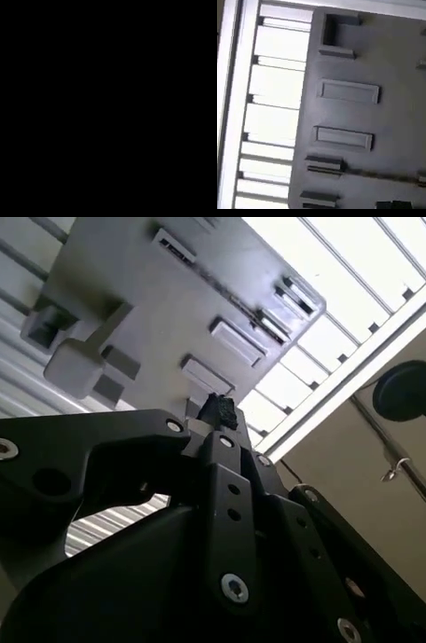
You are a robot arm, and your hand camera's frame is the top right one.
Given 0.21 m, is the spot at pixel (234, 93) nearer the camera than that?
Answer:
No
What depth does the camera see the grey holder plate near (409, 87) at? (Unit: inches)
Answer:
13.9
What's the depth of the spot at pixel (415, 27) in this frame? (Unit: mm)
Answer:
353
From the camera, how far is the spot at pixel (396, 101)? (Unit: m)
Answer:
0.356
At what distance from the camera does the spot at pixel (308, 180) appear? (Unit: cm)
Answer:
36.6
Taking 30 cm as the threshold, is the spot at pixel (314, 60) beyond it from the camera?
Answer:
Yes
